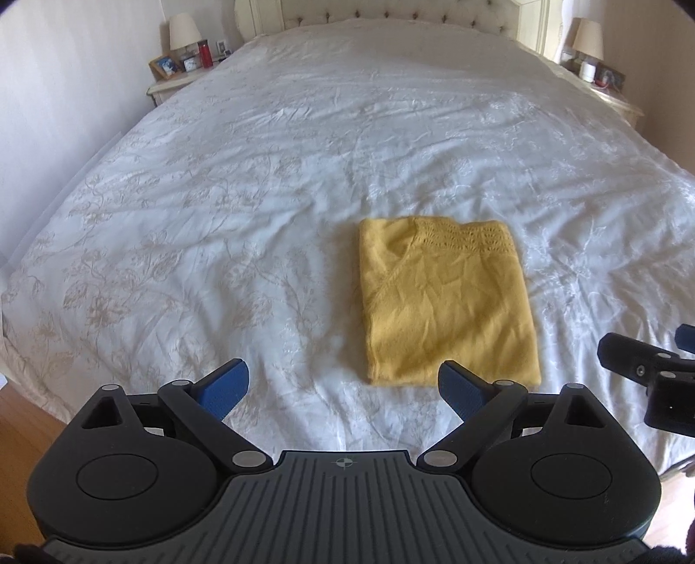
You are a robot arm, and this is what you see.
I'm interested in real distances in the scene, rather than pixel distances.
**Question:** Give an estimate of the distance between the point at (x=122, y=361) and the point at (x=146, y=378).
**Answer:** Around 52mm.

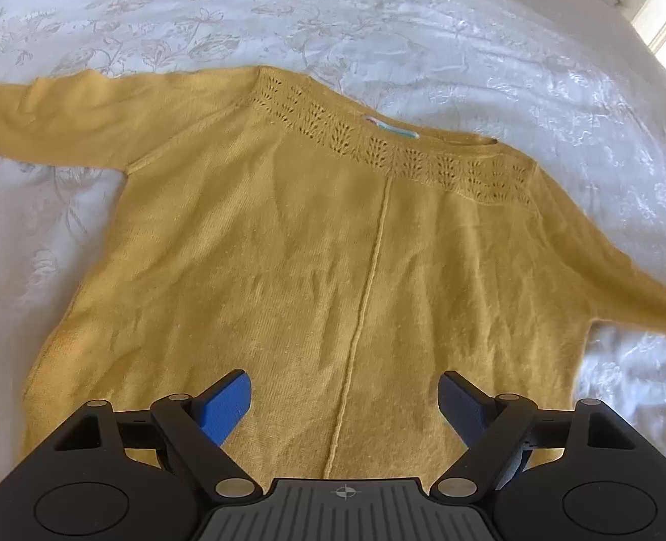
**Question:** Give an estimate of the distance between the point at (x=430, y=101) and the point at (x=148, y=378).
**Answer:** Around 382mm.

